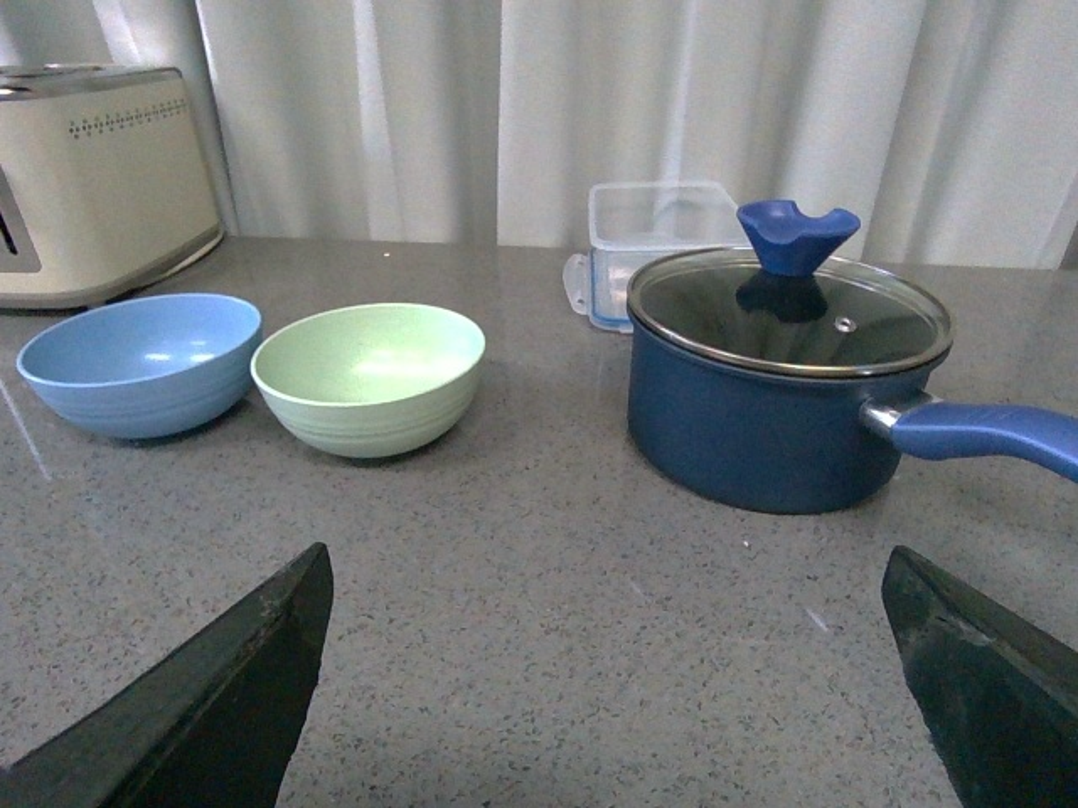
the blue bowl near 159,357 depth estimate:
45.9cm
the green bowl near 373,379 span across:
12.2cm
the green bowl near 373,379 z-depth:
44.3cm
